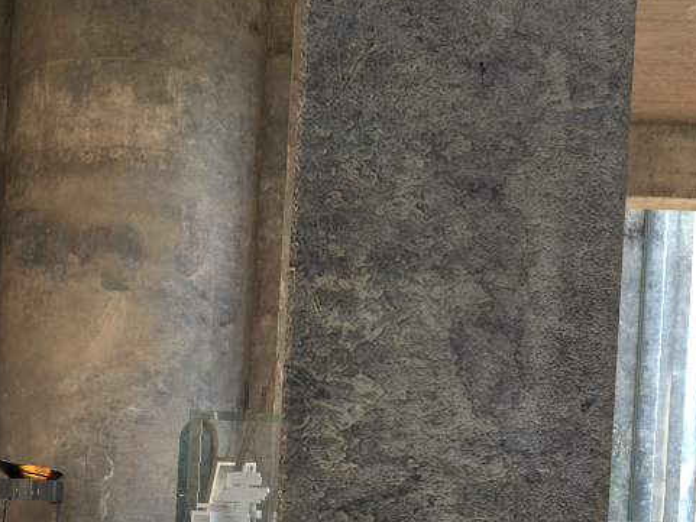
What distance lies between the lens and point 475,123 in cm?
180

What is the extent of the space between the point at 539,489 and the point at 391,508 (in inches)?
7.8

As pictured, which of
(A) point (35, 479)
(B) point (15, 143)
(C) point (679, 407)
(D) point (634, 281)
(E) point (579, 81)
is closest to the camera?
(E) point (579, 81)

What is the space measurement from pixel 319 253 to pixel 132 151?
22337mm

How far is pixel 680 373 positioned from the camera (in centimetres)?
2812

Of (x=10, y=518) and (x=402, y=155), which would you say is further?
(x=10, y=518)

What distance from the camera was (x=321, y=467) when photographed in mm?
1707

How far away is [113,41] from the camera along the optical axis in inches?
947

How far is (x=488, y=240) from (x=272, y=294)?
23466mm

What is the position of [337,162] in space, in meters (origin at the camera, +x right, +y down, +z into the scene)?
(-0.01, -0.13, 1.79)

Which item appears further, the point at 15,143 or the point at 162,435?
the point at 15,143

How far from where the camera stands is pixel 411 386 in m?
1.73

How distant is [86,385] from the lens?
899 inches

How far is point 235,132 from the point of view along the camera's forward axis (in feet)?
81.4

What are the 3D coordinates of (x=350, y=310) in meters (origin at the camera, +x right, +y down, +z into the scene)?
(0.00, 0.07, 1.75)

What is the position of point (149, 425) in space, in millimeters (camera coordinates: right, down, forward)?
(-3581, 2926, 22833)

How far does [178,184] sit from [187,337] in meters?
2.78

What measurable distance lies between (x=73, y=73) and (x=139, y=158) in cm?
202

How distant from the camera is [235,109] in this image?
24879 millimetres

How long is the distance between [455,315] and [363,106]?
1.01 ft

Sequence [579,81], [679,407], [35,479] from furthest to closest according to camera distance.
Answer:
[679,407], [35,479], [579,81]

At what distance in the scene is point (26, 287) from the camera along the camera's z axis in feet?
77.8

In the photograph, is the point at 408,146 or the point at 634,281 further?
the point at 634,281
